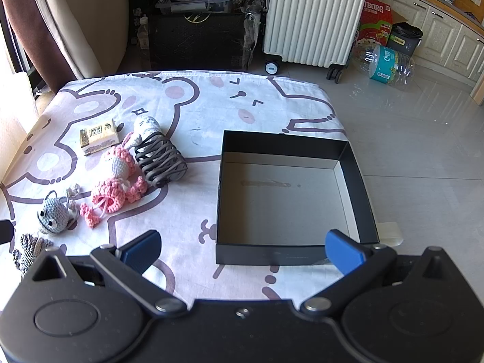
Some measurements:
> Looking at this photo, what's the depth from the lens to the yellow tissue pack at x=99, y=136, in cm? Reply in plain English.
Relative to the camera, the yellow tissue pack at x=99, y=136 sits at a depth of 40.0 centimeters.
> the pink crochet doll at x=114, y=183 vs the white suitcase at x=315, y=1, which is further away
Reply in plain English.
From the camera's viewpoint, the farther of the pink crochet doll at x=114, y=183 and the white suitcase at x=315, y=1 is the white suitcase.
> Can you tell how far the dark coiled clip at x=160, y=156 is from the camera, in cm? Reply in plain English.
The range from the camera to the dark coiled clip at x=160, y=156 is 36.0 centimeters.
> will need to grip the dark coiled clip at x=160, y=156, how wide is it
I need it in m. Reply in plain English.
Width-wise, the dark coiled clip at x=160, y=156 comes in at 0.062 meters.
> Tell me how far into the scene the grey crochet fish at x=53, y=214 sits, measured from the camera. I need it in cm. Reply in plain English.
The grey crochet fish at x=53, y=214 appears at a camera distance of 28.1 centimeters.
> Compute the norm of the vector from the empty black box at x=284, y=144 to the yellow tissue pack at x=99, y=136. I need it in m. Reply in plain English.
Between the empty black box at x=284, y=144 and the yellow tissue pack at x=99, y=136, the distance is 0.322 meters.
